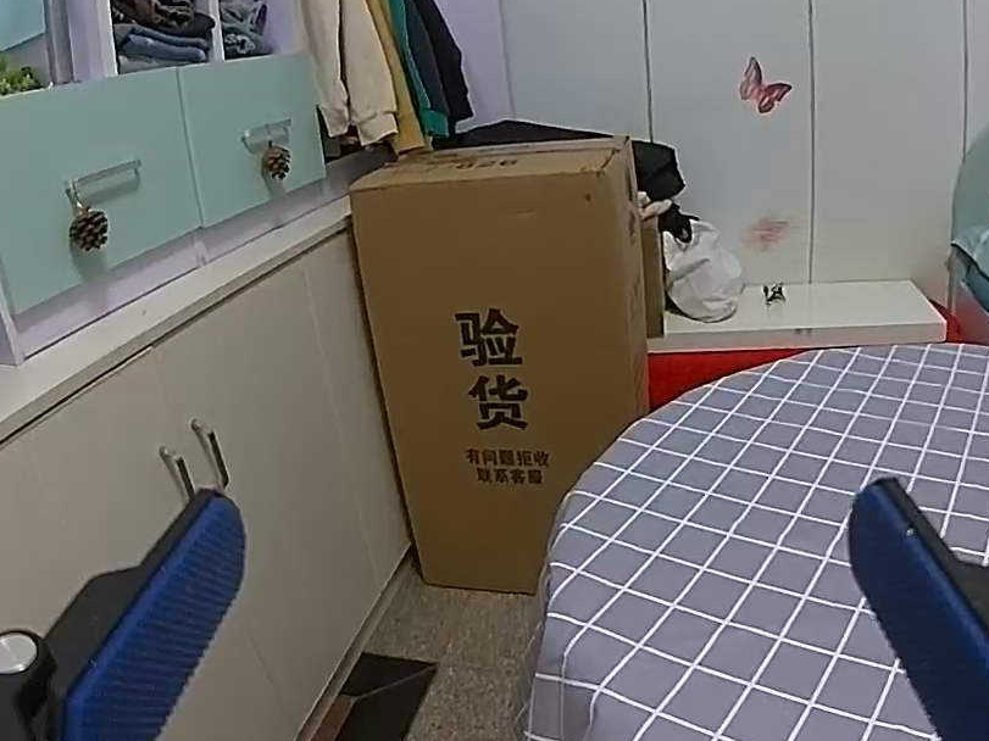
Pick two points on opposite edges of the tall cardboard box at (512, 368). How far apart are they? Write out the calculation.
Physical span ≈ 46.7 cm
Endpoints: (380, 382), (645, 356)
Span in pixels = √((645 − 380)² + (382 − 356)²) = 266 px
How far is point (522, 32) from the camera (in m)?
1.766
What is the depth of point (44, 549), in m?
0.587
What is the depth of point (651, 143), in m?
1.799
